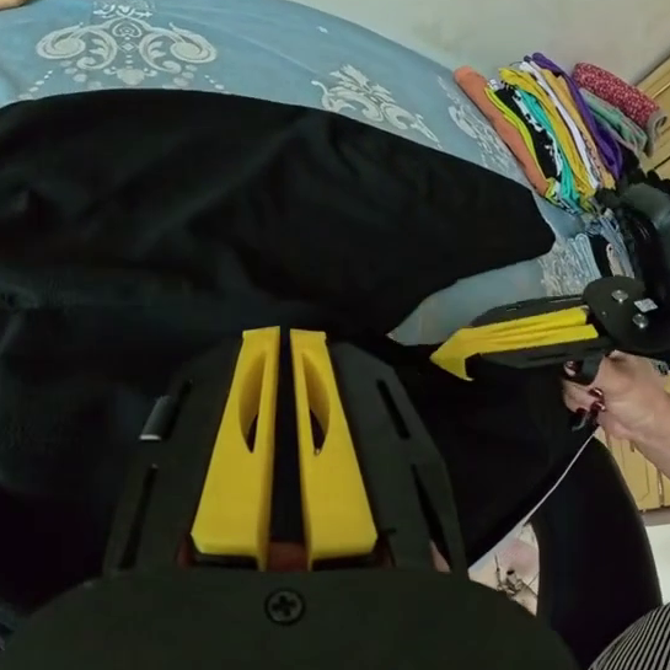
**Question:** From this vantage point, how far off is the point at column 531, row 175? Use m. Leave out the unit.
**Answer:** 0.862

**Question:** Could you check which is nearer to the camera, the point at column 111, row 493 or the point at column 258, row 157?
**Answer:** point at column 111, row 493

**Question:** Which one is farther, camera-wise: the point at column 491, row 172 or the point at column 588, row 248?
**Answer:** point at column 588, row 248

**Question:** Distance of the point at column 287, row 268 from camera < 0.2 m? (Y/N)
**Answer:** N.

**Question:** Can you tell how far the point at column 26, row 537 is from the camera? Use m. Leave out the unit.
**Answer:** 0.133

**Question:** Tell me the distance between the point at column 111, row 493 and the point at column 491, row 172. Use m. Leave out the unit.
**Answer:** 0.826

